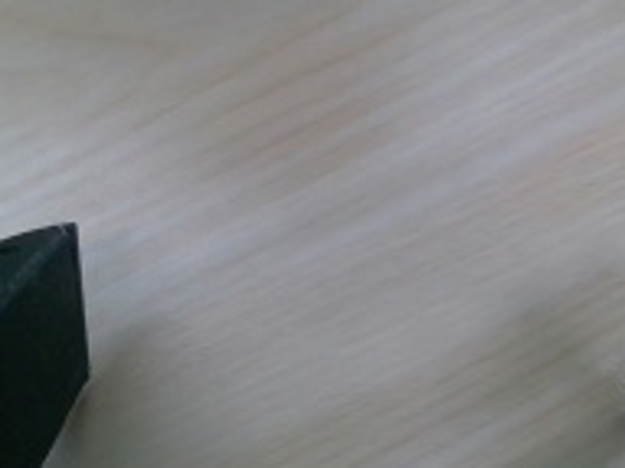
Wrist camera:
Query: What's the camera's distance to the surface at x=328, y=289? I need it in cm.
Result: Roughly 11 centimetres.
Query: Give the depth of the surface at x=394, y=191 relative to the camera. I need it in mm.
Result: Looks like 121 millimetres.
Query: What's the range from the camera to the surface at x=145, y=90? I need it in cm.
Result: Depth: 13 centimetres.
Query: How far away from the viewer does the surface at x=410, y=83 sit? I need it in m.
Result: Roughly 0.13 metres from the viewpoint.
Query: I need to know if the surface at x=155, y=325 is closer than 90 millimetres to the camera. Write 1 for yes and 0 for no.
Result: 0
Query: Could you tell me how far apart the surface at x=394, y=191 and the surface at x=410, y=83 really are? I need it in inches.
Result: Looks like 1 inch.
